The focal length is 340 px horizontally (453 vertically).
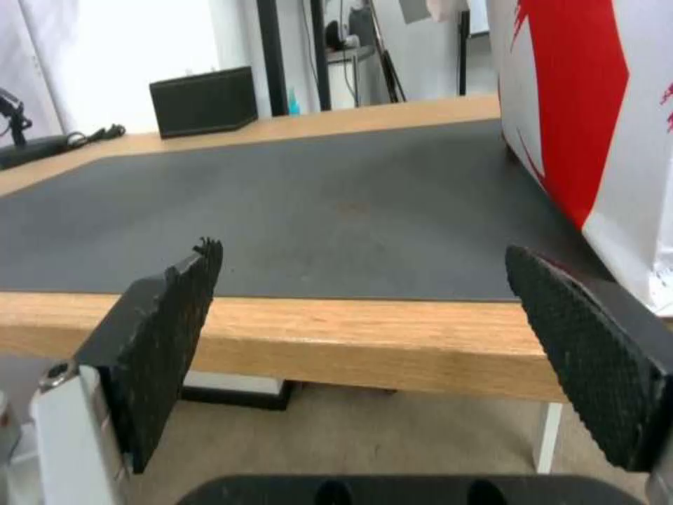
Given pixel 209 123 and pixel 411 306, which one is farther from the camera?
pixel 209 123

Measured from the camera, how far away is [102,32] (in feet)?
2.954

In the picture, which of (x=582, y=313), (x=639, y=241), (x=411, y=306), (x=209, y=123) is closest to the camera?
(x=582, y=313)

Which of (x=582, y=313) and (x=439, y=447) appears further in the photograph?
(x=439, y=447)

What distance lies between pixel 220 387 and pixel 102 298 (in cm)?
108.5

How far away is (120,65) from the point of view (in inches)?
36.21

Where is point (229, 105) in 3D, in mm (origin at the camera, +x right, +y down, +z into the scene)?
(-242, -242, 755)

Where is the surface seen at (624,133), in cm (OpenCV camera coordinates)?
(14.1, -4.4, 16.9)

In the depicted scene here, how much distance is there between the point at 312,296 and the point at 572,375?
17.0cm

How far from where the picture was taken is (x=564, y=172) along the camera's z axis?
212 mm

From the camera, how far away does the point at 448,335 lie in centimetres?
20.5

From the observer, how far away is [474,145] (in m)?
0.452

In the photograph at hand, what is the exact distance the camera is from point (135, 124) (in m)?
0.967

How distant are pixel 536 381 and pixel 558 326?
113 mm

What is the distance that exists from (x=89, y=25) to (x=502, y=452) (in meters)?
1.450

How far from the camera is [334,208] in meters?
0.349

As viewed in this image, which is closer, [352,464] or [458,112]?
[458,112]

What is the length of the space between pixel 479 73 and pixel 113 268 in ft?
9.823

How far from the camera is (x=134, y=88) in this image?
933 mm

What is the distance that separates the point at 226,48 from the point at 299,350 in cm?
86.8

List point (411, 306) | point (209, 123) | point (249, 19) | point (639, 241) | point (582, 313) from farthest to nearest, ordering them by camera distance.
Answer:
point (249, 19) → point (209, 123) → point (411, 306) → point (639, 241) → point (582, 313)

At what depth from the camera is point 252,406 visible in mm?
1240

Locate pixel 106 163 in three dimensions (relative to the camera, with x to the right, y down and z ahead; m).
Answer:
(-0.461, -0.132, 0.675)
